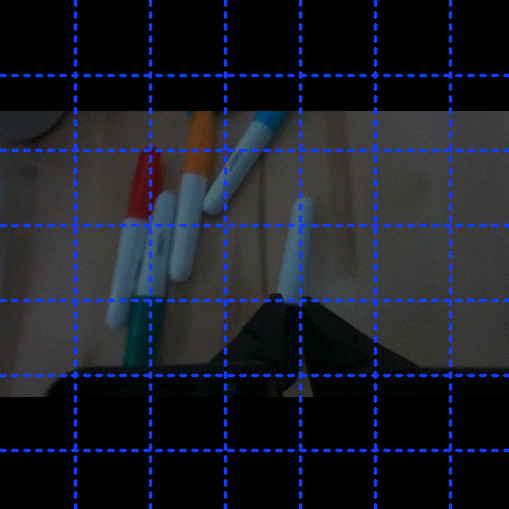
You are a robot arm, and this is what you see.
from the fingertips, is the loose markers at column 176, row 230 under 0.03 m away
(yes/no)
no
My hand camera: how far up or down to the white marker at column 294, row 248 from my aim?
up by 0.019 m
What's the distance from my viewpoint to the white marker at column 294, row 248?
about 0.119 m
